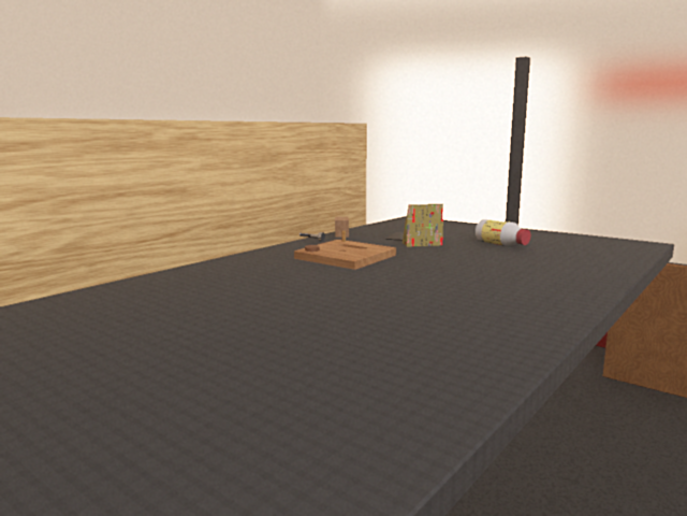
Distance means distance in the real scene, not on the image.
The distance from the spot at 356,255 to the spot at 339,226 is 24.3 cm.
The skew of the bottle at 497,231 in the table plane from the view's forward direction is 38°.
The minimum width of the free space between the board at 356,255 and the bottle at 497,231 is 20.7 cm.
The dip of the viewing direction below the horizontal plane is 13°.
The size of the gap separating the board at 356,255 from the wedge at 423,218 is 7.9 cm.
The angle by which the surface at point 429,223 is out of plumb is 0°.
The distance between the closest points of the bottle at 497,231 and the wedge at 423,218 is 7.4 cm.
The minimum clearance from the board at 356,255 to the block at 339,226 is 10.0 cm.
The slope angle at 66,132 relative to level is 90°.
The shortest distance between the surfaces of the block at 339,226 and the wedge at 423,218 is 12.9 cm.
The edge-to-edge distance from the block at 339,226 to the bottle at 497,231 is 26.6 cm.
